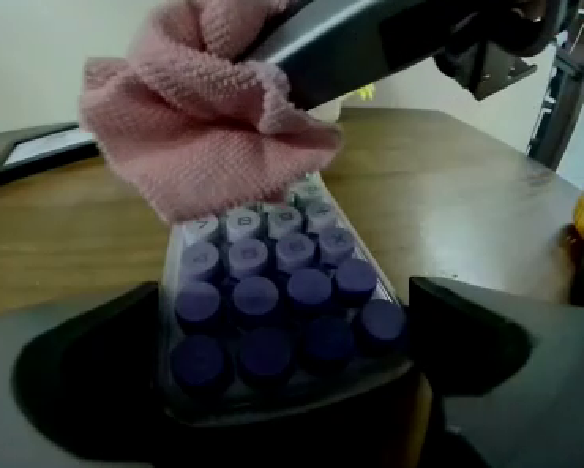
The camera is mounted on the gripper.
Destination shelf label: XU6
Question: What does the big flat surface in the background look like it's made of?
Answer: It looks like it is made of brown wood.

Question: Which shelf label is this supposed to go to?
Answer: It should go to the shelf labelled XU6.

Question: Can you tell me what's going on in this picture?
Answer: A gripper's dark fingers are around a clear tray of round purple-topped pieces on a wooden table, while another mechanical arm holds a pink cloth over it.

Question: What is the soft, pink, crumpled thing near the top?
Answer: It is a pink cloth, possibly a small towel.

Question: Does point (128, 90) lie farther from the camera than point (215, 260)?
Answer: nope

